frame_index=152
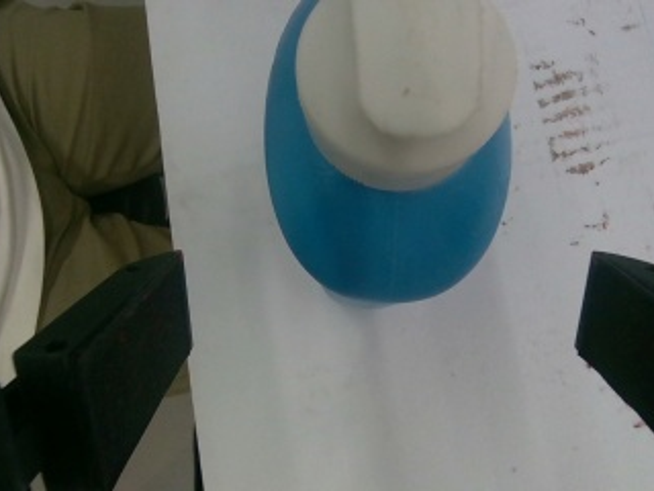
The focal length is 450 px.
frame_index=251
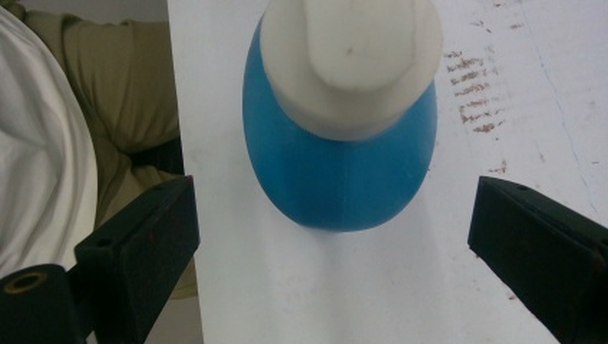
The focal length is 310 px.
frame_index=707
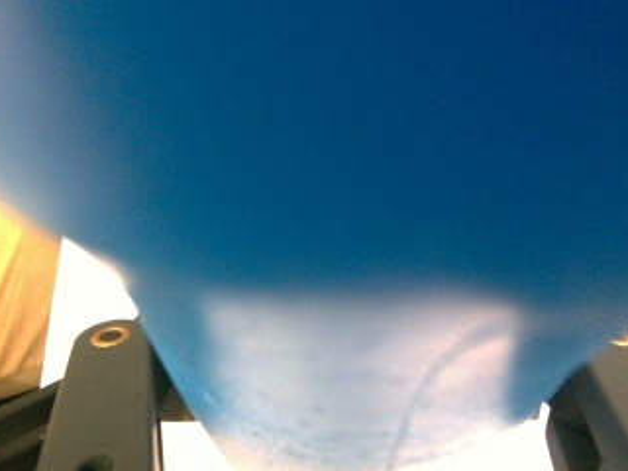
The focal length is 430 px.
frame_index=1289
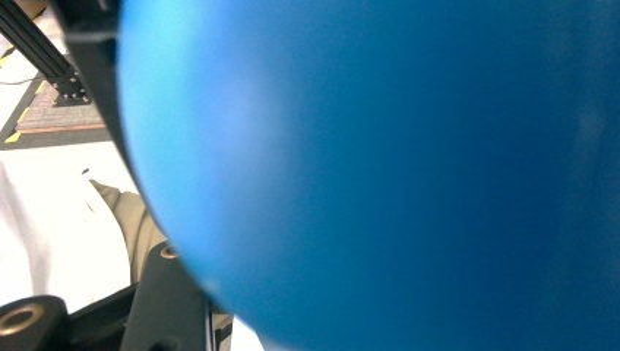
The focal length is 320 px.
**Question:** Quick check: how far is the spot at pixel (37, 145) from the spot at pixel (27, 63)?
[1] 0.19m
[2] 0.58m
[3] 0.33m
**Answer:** 2

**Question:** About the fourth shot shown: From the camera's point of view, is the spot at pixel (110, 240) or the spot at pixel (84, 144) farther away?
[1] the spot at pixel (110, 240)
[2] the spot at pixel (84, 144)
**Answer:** 2

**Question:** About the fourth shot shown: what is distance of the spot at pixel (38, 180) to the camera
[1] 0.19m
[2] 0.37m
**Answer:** 2

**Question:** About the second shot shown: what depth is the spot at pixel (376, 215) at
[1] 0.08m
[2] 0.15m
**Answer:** 1

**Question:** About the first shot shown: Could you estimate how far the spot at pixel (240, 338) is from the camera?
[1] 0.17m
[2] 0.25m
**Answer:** 2

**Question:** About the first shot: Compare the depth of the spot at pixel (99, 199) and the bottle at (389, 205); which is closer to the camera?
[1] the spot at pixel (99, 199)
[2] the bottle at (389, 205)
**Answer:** 2

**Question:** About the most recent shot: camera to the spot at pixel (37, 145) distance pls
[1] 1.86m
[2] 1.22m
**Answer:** 2

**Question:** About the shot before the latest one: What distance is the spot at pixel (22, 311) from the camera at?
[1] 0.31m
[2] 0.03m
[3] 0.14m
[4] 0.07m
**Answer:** 1

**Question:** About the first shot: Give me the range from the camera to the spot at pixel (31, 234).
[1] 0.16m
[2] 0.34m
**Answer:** 2

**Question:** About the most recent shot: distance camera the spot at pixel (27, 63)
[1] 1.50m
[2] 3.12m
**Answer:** 1

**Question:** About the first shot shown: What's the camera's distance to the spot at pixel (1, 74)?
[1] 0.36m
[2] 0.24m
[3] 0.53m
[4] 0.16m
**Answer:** 1

